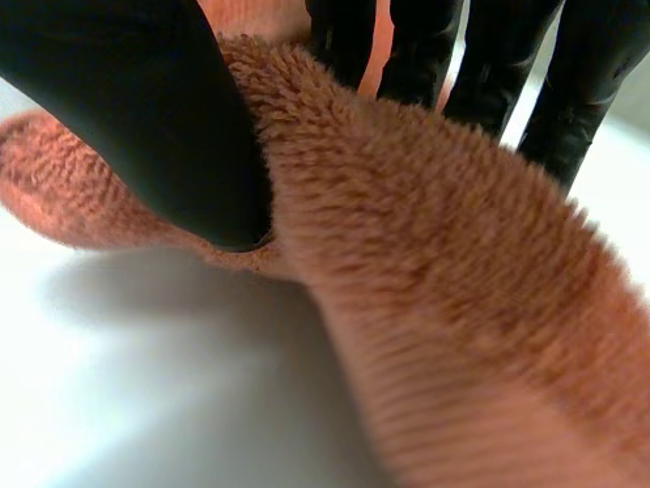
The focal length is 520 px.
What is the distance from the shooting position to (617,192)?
339 mm

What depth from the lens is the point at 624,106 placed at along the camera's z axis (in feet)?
1.933

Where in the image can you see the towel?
(459, 246)

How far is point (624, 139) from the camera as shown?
48.3cm

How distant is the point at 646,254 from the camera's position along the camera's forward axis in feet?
0.896
